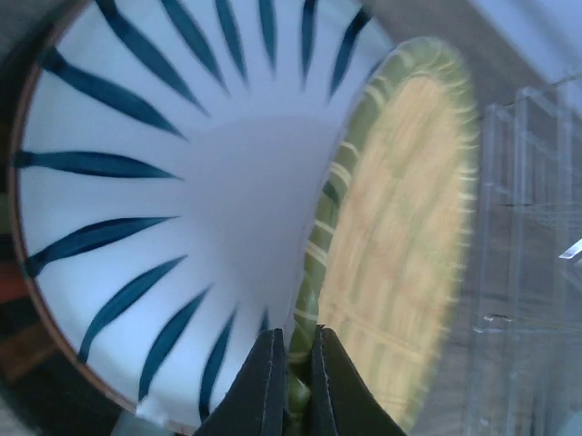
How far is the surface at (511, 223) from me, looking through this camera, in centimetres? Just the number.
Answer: 34.9
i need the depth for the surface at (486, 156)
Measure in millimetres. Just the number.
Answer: 323
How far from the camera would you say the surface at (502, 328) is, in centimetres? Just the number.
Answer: 33.3
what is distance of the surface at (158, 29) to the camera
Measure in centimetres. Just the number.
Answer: 12.7
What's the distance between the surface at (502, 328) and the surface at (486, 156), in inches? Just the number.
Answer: 6.4
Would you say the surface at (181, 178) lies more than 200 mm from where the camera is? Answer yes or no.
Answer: No.
